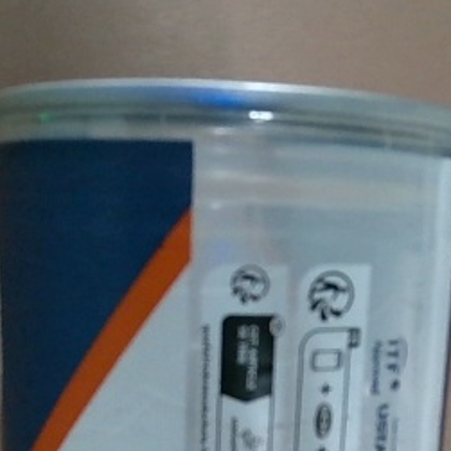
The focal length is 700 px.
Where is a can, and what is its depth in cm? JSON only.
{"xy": [229, 256], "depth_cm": 8.9}
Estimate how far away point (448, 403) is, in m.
0.263
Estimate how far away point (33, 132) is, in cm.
9.2
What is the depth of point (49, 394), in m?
0.093
